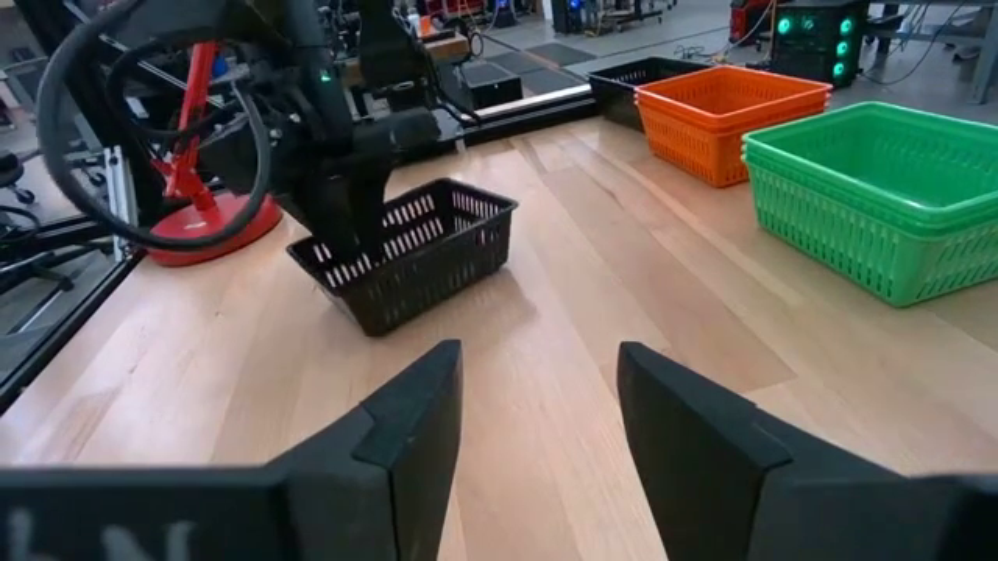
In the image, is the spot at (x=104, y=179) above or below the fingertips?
above
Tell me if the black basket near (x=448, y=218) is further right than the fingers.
nope
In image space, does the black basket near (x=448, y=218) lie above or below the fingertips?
above
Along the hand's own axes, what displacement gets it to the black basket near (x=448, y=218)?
left 2.3 inches, then down 2.1 inches, then forward 14.0 inches
